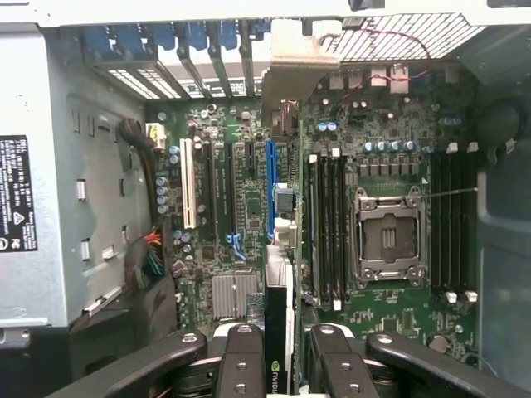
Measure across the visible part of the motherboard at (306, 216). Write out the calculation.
Physical span ≈ 30.9 cm
Edge pixels: (168, 220), (474, 213)
Apparent span = √((474 − 168)² + (220 − 213)²) = 306 px
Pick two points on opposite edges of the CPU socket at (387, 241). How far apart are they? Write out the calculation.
Physical span ≈ 8.4 cm
Edge pixels: (386, 196), (389, 279)
Apparent span = √((389 − 386)² + (279 − 196)²) = 83 px
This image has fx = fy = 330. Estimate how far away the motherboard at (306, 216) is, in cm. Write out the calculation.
Depth = focal length × physical span ÷ apparent span = 330 × 30.9 ÷ 306 = 33.3 cm
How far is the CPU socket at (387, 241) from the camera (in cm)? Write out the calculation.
Depth = focal length × physical span ÷ apparent span = 330 × 8.4 ÷ 83 = 33.4 cm
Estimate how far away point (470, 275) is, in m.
0.33
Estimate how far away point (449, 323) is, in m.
0.34
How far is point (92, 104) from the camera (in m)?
0.22
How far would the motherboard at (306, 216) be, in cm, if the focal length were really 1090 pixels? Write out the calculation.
Depth = focal length × physical span ÷ apparent span = 1090 × 30.9 ÷ 306 = 110.1 cm
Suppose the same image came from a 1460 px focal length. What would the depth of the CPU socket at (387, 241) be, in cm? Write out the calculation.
Depth = focal length × physical span ÷ apparent span = 1460 × 8.4 ÷ 83 = 147.8 cm
